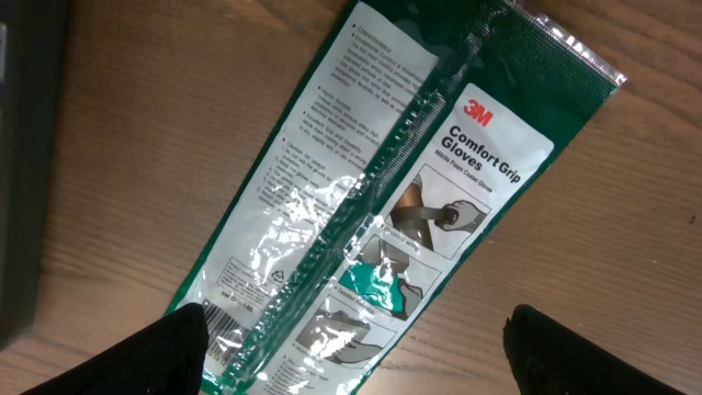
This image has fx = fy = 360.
(1) Suppose each object is pasted where the other one was. Is the package at 452,89 now to the left or right of the barcode at 227,333?
Solution: Left
(2) If I want a cropped picture showing the barcode at 227,333 without the package at 452,89, should I cut from the left or right side?
Solution: Right
